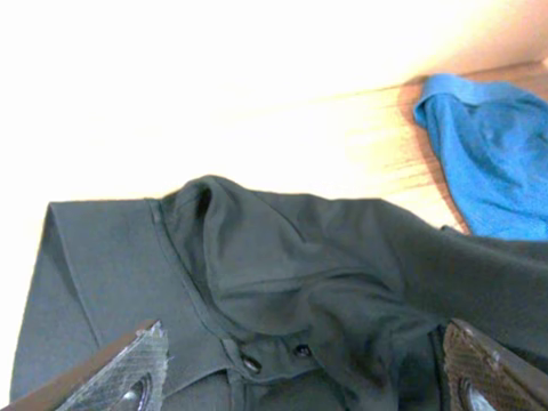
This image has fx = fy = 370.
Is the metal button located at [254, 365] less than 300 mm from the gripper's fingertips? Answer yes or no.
Yes.
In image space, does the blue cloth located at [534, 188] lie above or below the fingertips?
Above.
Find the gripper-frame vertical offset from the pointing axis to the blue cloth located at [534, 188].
80 mm down.
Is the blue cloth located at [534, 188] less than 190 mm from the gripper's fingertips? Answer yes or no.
No.
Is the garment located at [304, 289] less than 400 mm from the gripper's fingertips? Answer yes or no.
Yes.
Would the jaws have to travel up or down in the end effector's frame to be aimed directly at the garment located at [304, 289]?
Down.
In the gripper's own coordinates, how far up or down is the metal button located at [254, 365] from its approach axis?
115 mm down.
